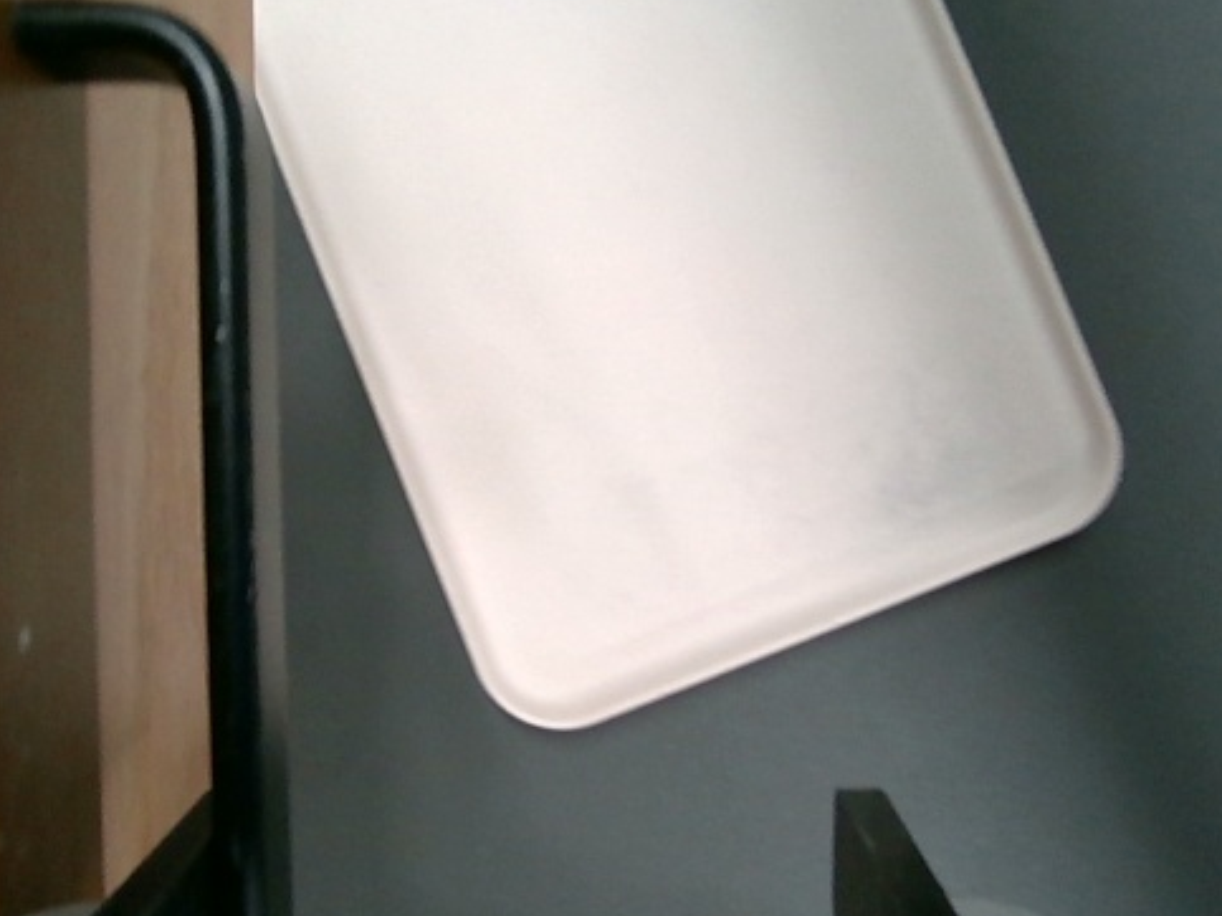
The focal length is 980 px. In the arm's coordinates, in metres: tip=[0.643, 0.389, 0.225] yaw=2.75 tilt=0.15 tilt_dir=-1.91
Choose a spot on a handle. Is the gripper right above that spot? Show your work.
Handle: at (231, 499)
Going straight down, the gripper lands at: (583, 617)
Error right in the image ≈ -0.037 m
Error up in the image ≈ 0.050 m
Image right, in the arm's axes = (cos(yaw), sin(yaw)) = (cos(2.75), sin(2.75)) = (-0.924, 0.382)
Image up, in the arm's axes = (-sin(yaw), cos(yaw)) = (-0.382, -0.924)
Move = error right * image right + error up * image up = -0.037 * (-0.924, 0.382) + 0.050 * (-0.382, -0.924) = (0.015, -0.060) m
New position = tip + move = (0.643, 0.389) + (0.015, -0.060) = (0.658, 0.329) m
Length of the move = sqrt(0.015^2 + (-0.060)^2) = 0.062 m
Lined up (within 0.02 m)? 0.062 >= 0.02, so no
